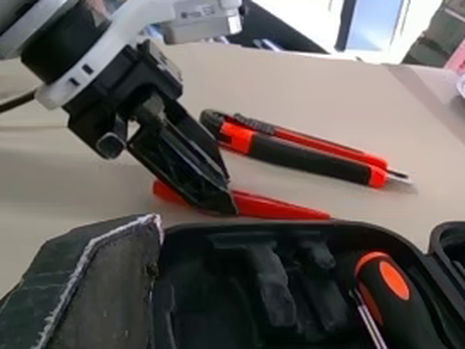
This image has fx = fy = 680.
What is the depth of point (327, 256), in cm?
33.3
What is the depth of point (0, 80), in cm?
47.4
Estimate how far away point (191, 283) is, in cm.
30.8
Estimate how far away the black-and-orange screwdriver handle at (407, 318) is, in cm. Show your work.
Real size ≈ 2.4 cm
Edge pixels: (383, 333), (427, 307)
Apparent size = sqrt((427 - 383)^2 + (333 - 307)^2) = 51 px
Distance from the camera = focal length * real size / apparent size = 680 * 2.4 / 51 = 32.0 cm
